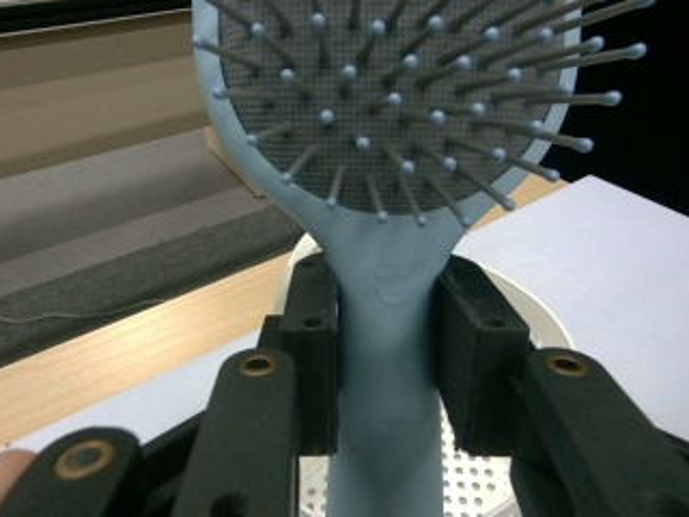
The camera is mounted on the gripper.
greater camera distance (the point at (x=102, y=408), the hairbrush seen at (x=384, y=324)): The point at (x=102, y=408).
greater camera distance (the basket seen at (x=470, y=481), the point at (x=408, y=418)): The basket seen at (x=470, y=481).
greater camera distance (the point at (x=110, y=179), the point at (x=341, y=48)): The point at (x=110, y=179).
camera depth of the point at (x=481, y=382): 7.6 cm.
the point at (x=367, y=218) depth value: 8.2 cm.
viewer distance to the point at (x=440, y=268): 8.9 cm.
